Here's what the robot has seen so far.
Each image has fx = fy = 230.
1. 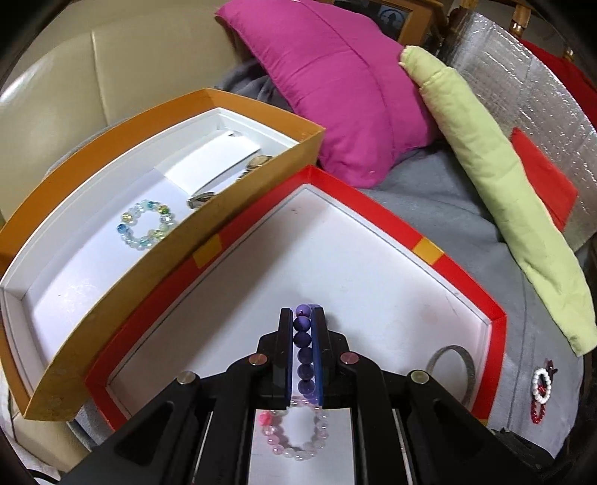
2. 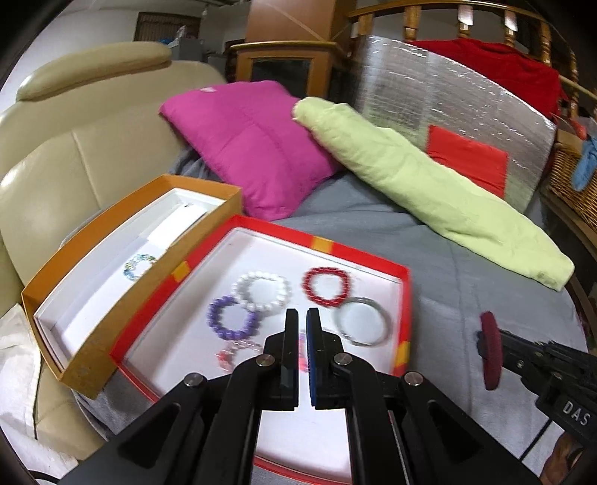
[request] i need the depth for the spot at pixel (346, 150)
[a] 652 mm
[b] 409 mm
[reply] [b]
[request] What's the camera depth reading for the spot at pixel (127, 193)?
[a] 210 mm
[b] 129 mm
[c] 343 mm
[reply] [c]
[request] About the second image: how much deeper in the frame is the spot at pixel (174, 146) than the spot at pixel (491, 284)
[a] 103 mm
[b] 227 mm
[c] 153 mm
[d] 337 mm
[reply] [a]
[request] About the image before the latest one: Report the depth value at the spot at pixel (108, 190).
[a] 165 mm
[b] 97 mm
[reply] [a]
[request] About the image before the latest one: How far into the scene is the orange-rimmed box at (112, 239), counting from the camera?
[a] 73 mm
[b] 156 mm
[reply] [b]
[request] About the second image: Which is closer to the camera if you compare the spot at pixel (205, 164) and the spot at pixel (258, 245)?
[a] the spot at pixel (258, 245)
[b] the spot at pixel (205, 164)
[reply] [a]
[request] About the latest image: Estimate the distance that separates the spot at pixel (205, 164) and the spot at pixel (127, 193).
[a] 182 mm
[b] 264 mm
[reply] [a]
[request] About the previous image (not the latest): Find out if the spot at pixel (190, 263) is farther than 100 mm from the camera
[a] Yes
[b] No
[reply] [a]
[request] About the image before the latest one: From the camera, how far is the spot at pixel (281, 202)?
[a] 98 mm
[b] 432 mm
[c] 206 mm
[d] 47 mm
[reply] [c]
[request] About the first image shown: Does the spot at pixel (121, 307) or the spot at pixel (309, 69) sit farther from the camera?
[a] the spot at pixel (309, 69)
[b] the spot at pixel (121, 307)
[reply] [a]
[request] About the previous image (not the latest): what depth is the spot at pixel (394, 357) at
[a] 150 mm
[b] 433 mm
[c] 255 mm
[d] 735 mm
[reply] [a]
